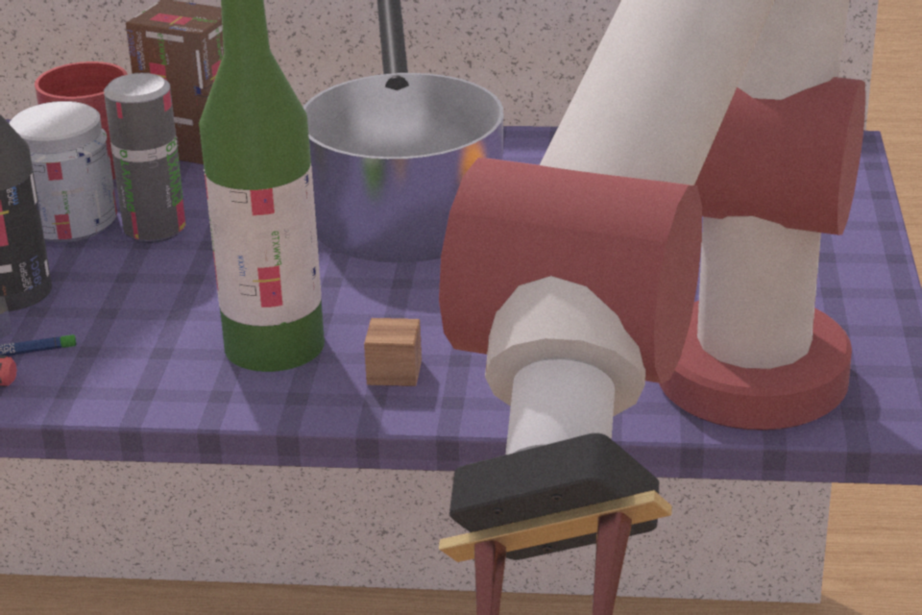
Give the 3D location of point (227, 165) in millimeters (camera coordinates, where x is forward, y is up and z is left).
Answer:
(1245, 98, 162)

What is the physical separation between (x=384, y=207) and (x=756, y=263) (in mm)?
351

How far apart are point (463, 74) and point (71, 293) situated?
56.2cm

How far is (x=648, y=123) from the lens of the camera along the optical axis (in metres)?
0.95

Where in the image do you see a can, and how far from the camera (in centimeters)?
[145, 157], 146.1 centimeters

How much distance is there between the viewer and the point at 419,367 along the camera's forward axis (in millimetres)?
1319

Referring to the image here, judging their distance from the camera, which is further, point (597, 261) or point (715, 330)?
point (715, 330)

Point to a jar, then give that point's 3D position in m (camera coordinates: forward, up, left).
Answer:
[69,169], at (1.473, 0.113, 0.321)

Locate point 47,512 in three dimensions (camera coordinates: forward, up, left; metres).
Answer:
(2.184, -0.249, 0.502)

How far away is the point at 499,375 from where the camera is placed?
90.9 cm

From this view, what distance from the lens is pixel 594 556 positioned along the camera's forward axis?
214.5 centimetres

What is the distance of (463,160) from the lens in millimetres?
1434

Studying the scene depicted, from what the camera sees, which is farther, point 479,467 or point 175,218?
point 175,218

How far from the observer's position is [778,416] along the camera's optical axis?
1.24 metres

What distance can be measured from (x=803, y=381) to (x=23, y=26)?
3.247 ft

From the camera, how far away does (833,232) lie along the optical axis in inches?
46.50

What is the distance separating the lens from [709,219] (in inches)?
48.04

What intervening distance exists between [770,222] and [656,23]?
0.25m

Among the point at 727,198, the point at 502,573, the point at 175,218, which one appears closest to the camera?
the point at 502,573
